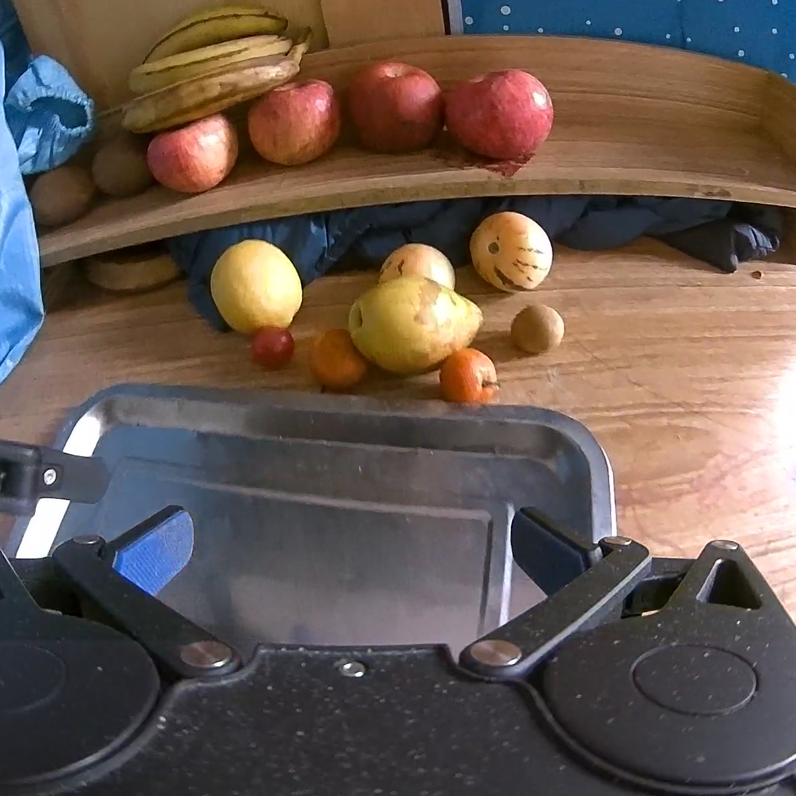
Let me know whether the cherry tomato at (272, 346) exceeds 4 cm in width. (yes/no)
no
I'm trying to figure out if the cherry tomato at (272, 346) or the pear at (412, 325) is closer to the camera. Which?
The pear is the nearer one.
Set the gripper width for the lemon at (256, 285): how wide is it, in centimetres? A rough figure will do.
Somewhere near 5 cm.
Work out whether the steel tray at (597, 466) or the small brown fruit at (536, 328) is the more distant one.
The small brown fruit is the farther one.
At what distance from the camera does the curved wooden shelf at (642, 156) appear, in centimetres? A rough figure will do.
That's 27 cm.
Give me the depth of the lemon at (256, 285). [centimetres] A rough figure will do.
Depth: 27 cm.
